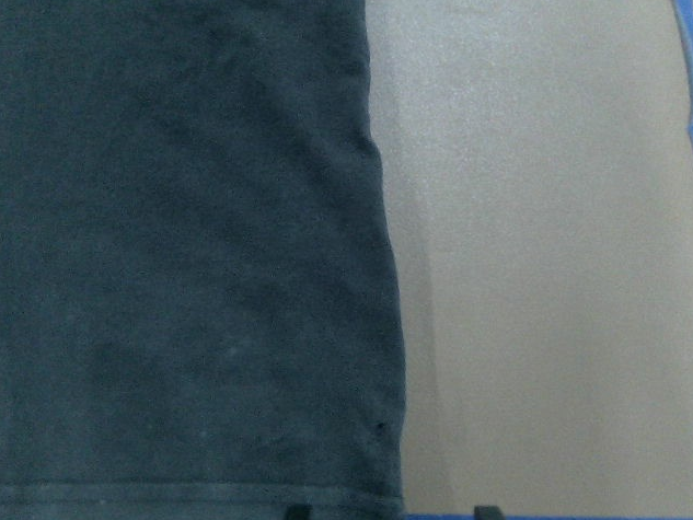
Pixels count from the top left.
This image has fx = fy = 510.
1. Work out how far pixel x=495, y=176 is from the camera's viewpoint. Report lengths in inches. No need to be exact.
I'd estimate 7in.
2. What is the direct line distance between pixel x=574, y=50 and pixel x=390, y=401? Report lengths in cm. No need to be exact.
15cm
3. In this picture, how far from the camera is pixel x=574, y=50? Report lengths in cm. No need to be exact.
Looks like 20cm.
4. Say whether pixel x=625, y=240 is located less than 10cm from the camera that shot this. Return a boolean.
False
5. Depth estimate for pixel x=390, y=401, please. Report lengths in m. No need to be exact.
0.17m, roughly.
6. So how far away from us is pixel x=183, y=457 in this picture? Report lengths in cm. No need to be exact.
It's roughly 17cm from the lens.
